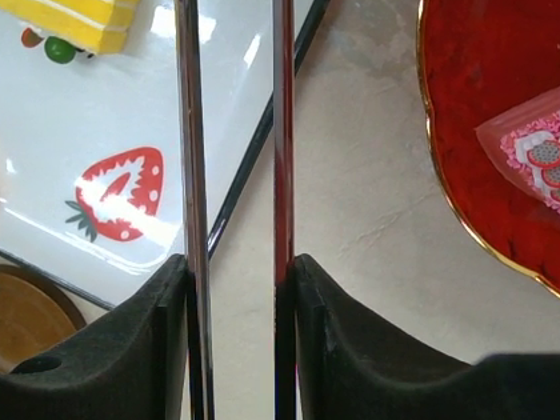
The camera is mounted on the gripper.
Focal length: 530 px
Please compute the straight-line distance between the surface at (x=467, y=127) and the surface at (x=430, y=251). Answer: 67 mm
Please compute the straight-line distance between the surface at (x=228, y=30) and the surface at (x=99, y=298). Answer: 160 mm
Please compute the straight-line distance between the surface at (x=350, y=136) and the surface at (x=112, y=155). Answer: 125 mm
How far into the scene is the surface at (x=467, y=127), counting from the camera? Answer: 244 mm
